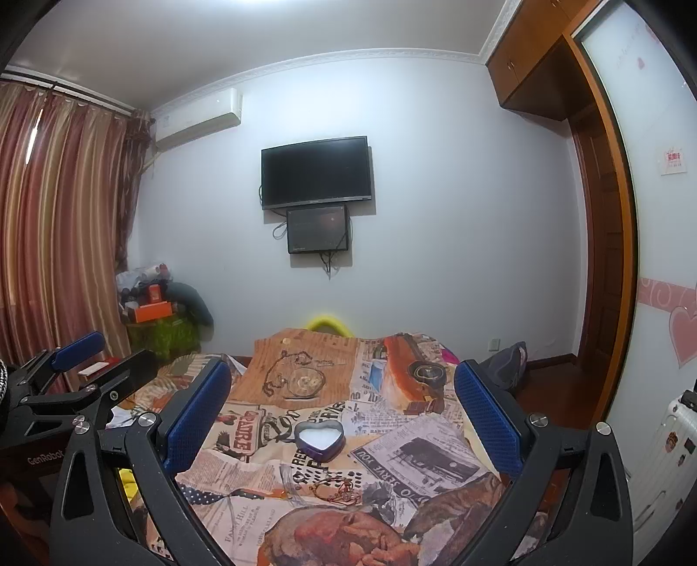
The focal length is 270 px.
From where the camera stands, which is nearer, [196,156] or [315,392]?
[315,392]

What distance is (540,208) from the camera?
148.5 cm

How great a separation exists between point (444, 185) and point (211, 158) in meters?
1.72

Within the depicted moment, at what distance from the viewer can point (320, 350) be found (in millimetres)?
997

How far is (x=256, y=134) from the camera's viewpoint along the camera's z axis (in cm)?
168.3

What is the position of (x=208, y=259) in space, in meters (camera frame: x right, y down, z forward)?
(-0.989, -0.215, 1.855)

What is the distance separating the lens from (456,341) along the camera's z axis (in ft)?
5.62

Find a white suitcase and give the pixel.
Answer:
[667,453]

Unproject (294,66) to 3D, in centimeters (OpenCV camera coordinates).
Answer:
(-35.4, -174.2, 156.5)

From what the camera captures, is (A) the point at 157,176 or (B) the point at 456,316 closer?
(B) the point at 456,316

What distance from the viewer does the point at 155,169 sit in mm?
1832

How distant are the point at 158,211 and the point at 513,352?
291.5 centimetres

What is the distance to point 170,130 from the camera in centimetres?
164.1

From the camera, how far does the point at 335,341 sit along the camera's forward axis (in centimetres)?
112.8

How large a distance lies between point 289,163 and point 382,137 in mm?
642

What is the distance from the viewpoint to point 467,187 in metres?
1.55

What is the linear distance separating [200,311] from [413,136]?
1.93m

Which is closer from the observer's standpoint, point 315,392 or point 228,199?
point 315,392
